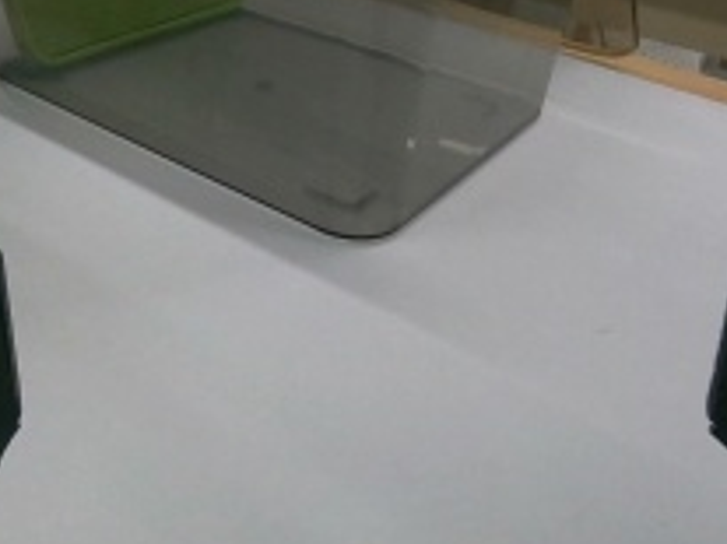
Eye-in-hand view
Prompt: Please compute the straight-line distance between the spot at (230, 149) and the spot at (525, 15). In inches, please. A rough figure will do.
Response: approx 5 in

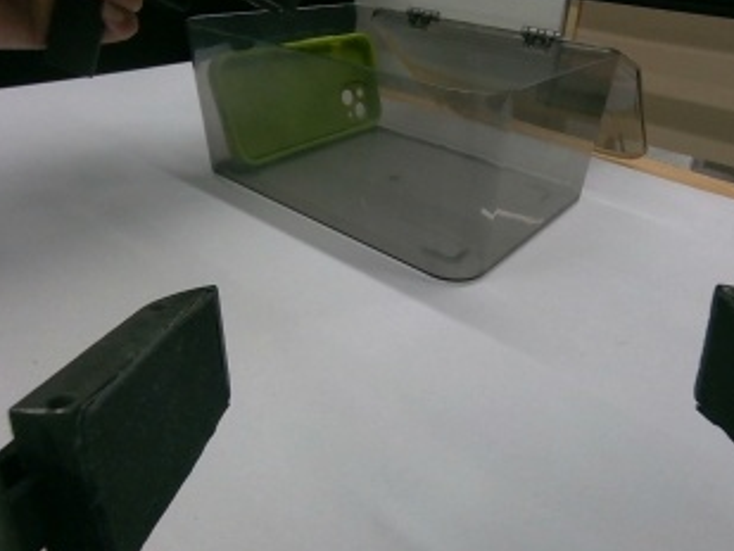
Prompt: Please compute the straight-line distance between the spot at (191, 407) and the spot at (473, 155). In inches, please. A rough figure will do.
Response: approx 7 in

